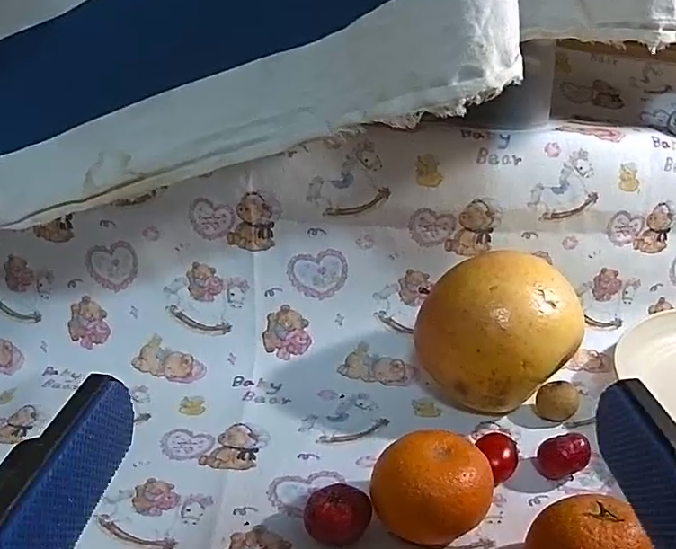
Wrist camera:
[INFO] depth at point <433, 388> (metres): 0.321
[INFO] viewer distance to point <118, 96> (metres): 0.245
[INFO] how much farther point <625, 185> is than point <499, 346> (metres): 0.062
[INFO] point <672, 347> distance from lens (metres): 0.321
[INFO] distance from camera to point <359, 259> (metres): 0.336
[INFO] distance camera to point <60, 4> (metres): 0.236
